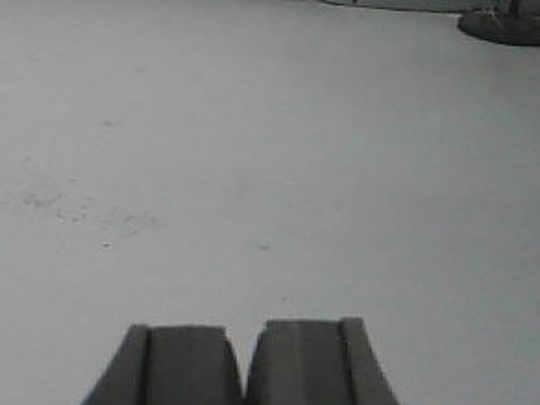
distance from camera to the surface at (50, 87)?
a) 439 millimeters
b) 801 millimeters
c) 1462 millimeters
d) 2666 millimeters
d
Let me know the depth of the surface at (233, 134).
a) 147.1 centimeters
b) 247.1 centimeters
b
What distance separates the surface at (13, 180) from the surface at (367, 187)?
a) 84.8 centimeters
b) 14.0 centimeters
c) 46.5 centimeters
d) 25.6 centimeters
a
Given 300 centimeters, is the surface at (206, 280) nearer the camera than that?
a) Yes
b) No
a
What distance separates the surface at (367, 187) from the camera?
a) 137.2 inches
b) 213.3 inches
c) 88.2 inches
c
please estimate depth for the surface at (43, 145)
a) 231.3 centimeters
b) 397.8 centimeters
a
